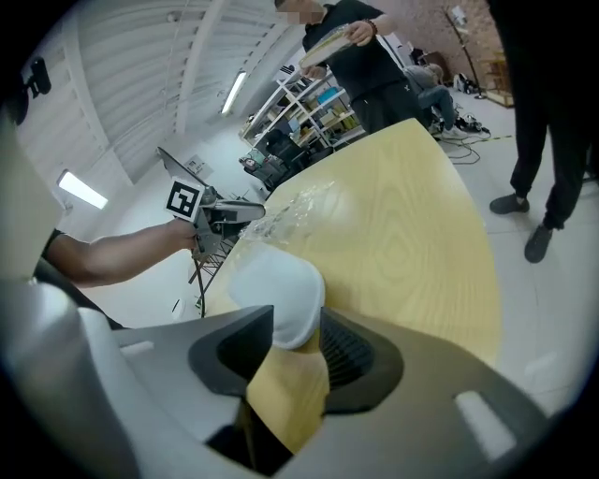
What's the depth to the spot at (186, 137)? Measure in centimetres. 231.7
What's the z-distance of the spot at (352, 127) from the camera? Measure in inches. 108.1
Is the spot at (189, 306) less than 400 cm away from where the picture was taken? Yes
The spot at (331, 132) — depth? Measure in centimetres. 286.3
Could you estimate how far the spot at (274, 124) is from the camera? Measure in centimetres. 275.5
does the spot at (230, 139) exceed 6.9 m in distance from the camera No
